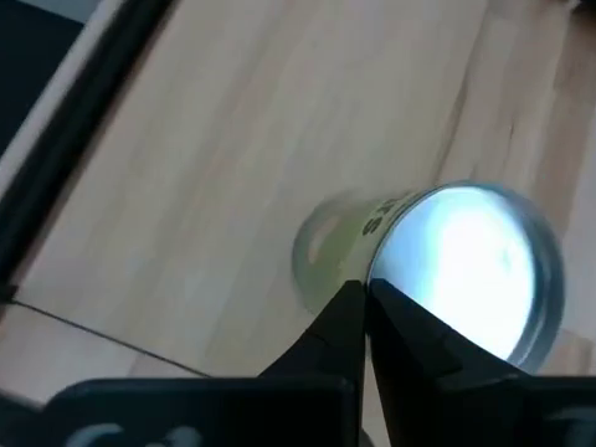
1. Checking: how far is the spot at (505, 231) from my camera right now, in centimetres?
13cm
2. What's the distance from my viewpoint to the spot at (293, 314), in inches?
9in
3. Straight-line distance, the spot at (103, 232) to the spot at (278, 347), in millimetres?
121mm
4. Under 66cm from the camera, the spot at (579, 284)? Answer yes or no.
yes
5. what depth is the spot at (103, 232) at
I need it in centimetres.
24cm
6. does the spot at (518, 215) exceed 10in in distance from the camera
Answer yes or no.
no
